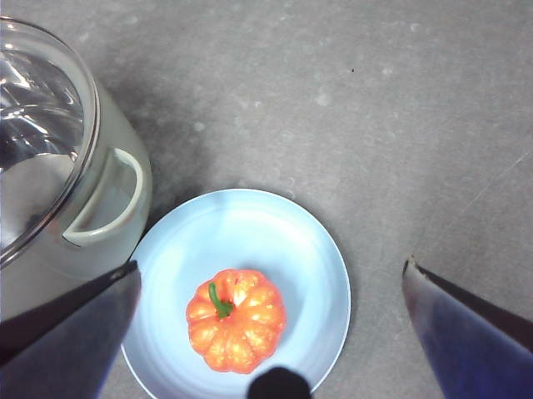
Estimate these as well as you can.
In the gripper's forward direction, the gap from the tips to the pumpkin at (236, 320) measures 11.6 centimeters.
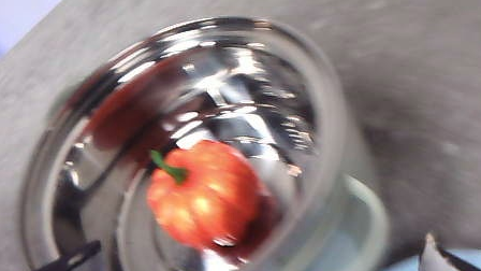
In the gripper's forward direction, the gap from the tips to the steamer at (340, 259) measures 12.6 centimeters.
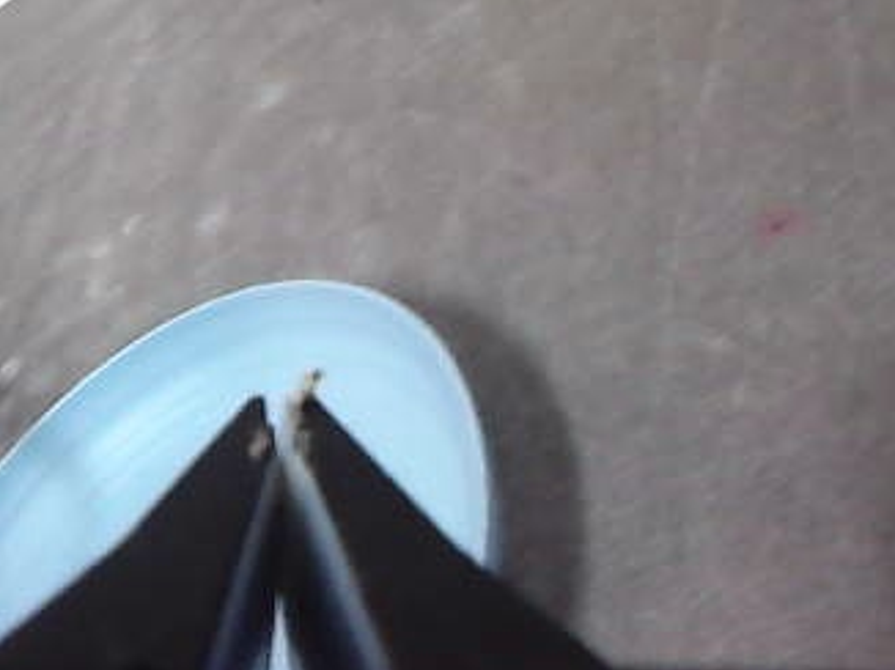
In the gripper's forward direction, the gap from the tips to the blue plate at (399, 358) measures 15.4 centimeters.
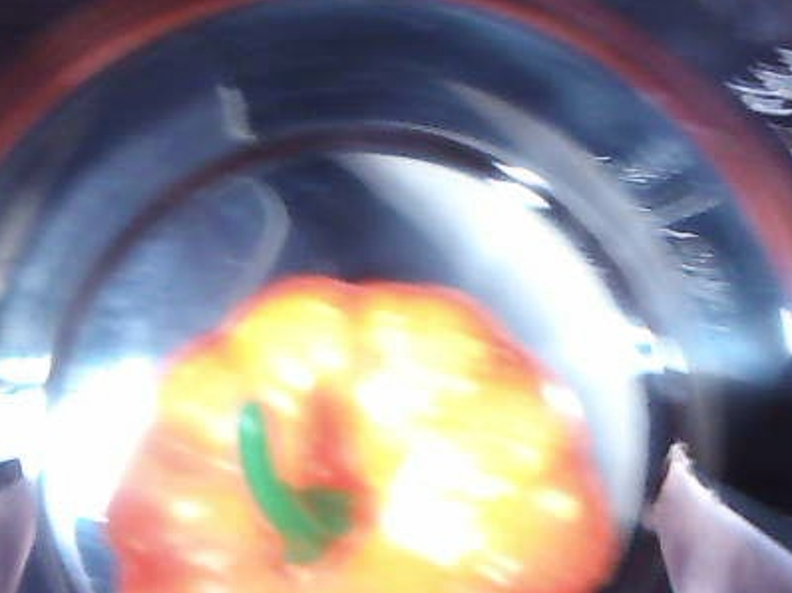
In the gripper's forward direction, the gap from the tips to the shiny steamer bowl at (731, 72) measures 4.3 centimeters.
